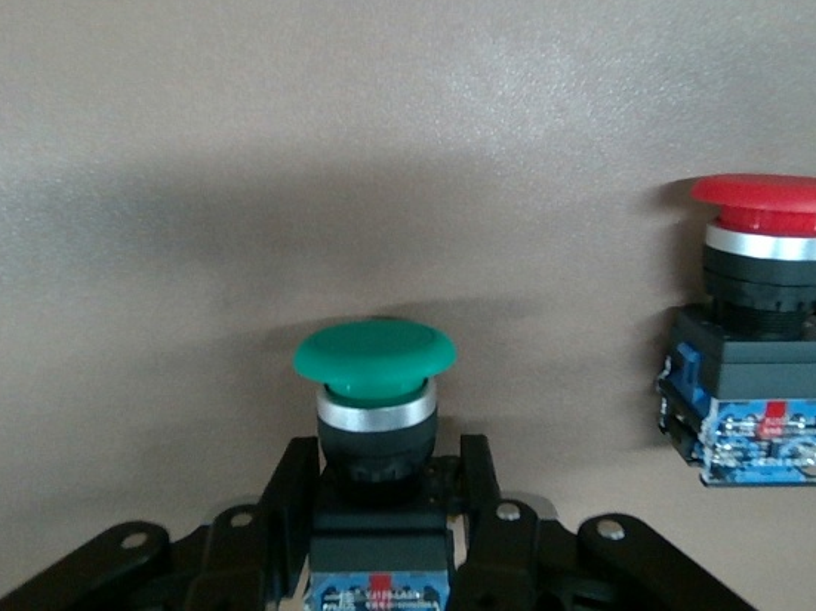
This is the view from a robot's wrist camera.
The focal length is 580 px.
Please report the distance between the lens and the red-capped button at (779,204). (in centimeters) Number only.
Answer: 12.8
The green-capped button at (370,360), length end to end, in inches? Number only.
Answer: 1.4
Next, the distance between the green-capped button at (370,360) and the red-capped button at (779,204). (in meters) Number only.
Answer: 0.099
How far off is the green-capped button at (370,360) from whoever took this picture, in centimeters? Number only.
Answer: 12.9
